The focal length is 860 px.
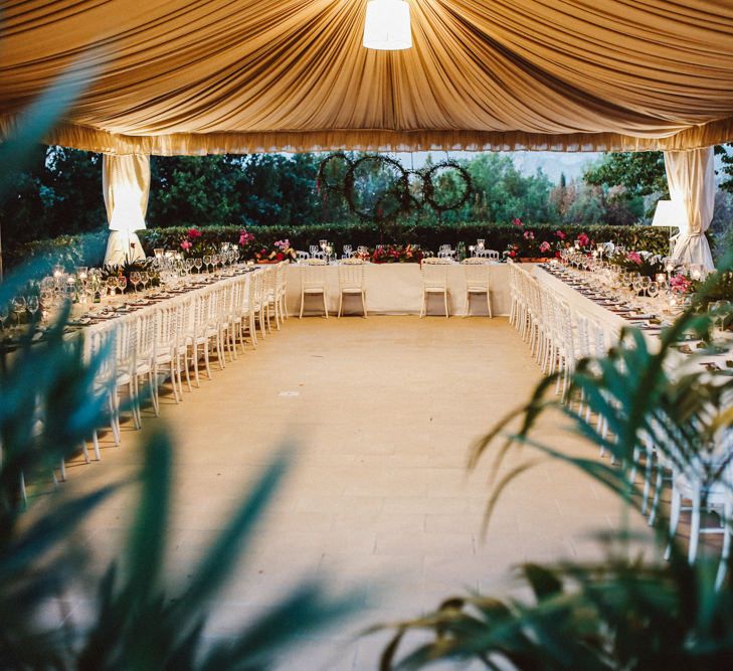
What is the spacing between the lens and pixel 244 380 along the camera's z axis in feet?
25.9

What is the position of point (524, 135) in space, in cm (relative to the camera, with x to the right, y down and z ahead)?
(221, -280, 1197)

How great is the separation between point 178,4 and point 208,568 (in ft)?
18.4

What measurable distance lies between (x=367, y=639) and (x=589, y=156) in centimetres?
2159

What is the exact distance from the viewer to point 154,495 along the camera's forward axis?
0.48 m

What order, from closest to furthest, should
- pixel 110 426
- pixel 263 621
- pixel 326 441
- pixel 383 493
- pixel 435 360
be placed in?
pixel 263 621
pixel 110 426
pixel 383 493
pixel 326 441
pixel 435 360

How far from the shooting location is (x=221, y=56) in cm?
771

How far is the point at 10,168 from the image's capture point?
0.55 meters

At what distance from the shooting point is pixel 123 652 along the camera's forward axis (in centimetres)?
52

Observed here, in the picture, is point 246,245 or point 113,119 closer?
point 113,119

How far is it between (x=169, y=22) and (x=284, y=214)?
591 inches

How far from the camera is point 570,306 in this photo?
642 cm

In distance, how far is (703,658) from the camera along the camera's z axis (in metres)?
0.82

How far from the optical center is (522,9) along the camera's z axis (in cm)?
635

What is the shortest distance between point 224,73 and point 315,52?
94cm

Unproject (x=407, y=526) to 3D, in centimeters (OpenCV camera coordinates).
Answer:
(21, 97, 432)

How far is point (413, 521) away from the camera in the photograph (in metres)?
4.39

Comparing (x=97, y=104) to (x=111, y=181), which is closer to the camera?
(x=97, y=104)

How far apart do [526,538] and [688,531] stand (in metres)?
0.84

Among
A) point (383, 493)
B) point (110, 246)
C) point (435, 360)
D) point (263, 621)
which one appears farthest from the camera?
point (110, 246)

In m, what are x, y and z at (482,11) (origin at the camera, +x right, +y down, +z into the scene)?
(0.92, -2.57, 6.79)

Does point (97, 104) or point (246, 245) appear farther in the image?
point (246, 245)

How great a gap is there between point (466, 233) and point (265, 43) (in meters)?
7.26
